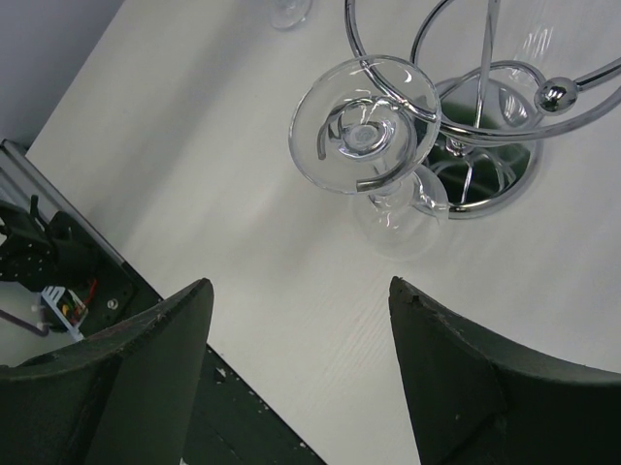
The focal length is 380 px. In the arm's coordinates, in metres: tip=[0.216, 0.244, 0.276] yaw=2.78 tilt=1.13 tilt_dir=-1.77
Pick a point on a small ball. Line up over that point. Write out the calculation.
Small ball: pixel (557, 94)
Spot straight below the gripper: (387, 310)
Error right in the picture: about 0.097 m
Error up in the picture: about 0.067 m
Picture right, in the arm's axes = (cos(yaw), sin(yaw)) = (cos(2.78), sin(2.78)) = (-0.935, 0.354)
Picture up, in the arm's axes = (-sin(yaw), cos(yaw)) = (-0.354, -0.935)
Move = error right * picture right + error up * picture up = 0.097 * (-0.935, 0.354) + 0.067 * (-0.354, -0.935) = (-0.114, -0.028) m
New position = tip + move = (0.216, 0.244) + (-0.114, -0.028) = (0.102, 0.216) m
Length of the move = sqrt((-0.114)^2 + (-0.028)^2) = 0.117 m
Lined up to begin with (within 0.02 m)? 0.117 >= 0.02, so no
